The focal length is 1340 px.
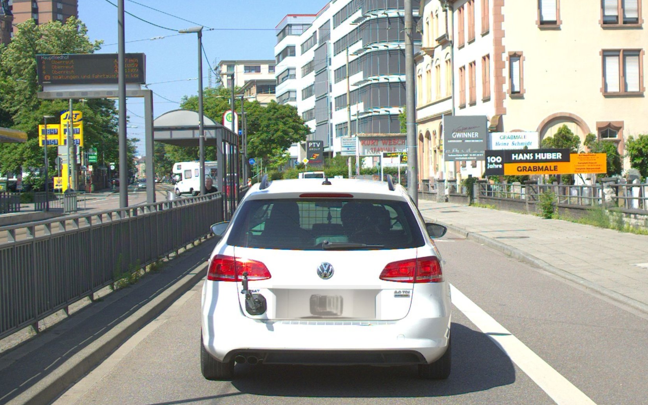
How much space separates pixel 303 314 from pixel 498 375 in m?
2.26

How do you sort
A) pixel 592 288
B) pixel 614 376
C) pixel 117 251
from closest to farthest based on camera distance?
pixel 614 376 < pixel 117 251 < pixel 592 288

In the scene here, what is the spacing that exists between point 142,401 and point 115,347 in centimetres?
223

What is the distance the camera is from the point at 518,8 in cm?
6597

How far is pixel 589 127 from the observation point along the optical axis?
2594 inches

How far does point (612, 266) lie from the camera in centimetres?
2049

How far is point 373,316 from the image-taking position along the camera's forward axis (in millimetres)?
8301

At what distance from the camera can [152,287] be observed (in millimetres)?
16434

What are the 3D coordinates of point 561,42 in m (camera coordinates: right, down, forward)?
(11.73, -7.86, 66.13)

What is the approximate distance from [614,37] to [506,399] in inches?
2327

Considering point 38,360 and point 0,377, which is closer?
point 0,377

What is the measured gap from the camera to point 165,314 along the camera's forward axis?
1407cm

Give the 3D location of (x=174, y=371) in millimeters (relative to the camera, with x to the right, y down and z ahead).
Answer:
(-1118, 1248, 10053)

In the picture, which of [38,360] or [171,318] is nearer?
[38,360]

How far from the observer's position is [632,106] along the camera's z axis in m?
65.8

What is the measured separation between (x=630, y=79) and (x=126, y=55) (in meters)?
49.0

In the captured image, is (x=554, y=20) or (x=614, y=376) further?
(x=554, y=20)

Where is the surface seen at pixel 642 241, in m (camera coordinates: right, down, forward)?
(5.93, 0.71, 24.93)

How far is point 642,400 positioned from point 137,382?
3.50m

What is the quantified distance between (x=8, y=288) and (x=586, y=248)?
1535 cm

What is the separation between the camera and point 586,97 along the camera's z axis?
66260mm

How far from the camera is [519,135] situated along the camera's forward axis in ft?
181

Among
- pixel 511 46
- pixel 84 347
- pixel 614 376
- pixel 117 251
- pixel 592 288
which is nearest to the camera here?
pixel 614 376
